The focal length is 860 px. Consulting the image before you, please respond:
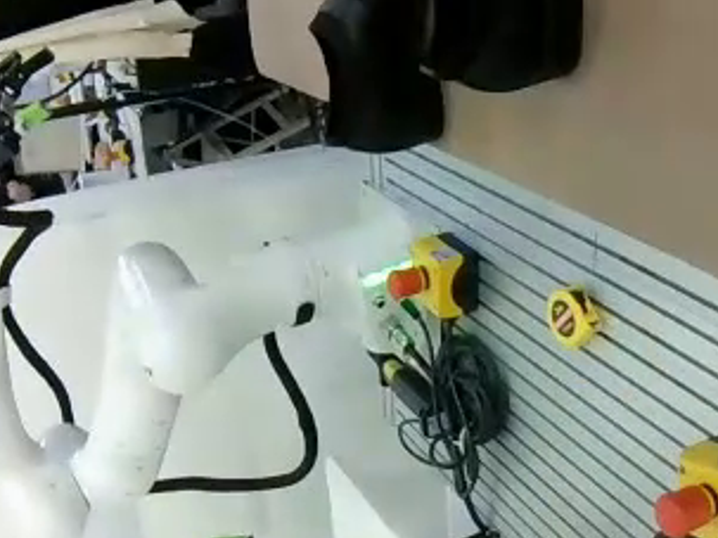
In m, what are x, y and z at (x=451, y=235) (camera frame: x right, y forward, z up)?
(0.115, 1.070, 0.042)

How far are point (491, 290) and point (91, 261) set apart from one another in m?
1.204

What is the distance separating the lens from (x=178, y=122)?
4.144m

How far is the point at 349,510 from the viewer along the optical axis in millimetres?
1410

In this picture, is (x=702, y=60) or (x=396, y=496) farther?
(x=396, y=496)

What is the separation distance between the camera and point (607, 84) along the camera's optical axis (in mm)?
534

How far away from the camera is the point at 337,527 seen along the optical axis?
4.959 feet

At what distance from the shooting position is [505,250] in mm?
969

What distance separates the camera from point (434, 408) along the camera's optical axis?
3.798 feet

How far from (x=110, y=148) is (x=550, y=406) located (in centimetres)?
286.2

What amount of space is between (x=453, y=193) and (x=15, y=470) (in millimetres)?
670

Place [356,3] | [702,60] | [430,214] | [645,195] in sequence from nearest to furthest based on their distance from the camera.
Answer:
[702,60] → [645,195] → [356,3] → [430,214]

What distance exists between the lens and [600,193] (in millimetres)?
567

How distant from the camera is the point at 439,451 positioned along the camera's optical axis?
1.193 meters

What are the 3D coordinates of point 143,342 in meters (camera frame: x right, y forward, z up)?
(-0.264, 1.023, -0.087)

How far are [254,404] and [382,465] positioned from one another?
1.667ft

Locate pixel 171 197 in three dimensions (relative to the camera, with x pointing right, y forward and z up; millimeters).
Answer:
(-471, 2115, 178)

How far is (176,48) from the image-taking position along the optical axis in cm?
199.3

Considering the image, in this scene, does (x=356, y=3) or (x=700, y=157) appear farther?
(x=356, y=3)

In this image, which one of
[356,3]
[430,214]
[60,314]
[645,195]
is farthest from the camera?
[60,314]

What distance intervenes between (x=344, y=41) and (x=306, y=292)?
19.47 inches

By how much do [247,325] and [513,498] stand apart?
0.413 m

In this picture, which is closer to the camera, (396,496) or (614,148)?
(614,148)
